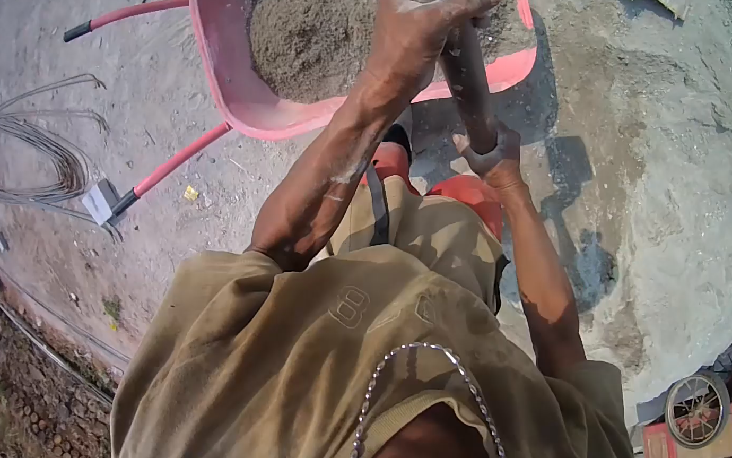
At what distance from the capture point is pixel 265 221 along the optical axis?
0.29m

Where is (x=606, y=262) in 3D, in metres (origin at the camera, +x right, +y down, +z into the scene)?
(0.951, 0.132, 1.037)

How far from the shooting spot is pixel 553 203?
3.698 ft

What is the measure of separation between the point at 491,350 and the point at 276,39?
0.82m

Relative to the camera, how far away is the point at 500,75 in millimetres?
745

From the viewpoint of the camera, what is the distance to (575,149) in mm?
1069

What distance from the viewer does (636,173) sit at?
102.5cm

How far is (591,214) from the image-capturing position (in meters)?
1.06

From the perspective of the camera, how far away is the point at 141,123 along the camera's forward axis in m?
1.15

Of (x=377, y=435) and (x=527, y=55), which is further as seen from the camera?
(x=527, y=55)

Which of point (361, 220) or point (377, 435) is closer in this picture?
point (377, 435)

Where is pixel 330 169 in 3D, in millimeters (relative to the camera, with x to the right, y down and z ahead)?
(-29, -47, 255)

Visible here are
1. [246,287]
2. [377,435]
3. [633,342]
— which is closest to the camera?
[377,435]

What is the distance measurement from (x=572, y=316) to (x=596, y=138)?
1.06 metres

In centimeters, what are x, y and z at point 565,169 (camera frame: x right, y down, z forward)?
(77.3, -23.4, 109.2)

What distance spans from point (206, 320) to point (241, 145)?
1.19 metres

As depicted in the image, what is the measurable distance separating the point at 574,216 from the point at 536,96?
19.54 inches

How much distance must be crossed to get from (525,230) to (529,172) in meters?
0.86

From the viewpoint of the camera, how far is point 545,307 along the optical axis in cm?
36.7

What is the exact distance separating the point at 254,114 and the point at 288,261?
623mm

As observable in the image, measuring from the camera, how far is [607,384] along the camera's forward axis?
243 millimetres

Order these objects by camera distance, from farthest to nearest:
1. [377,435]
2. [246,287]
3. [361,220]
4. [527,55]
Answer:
[527,55]
[361,220]
[246,287]
[377,435]
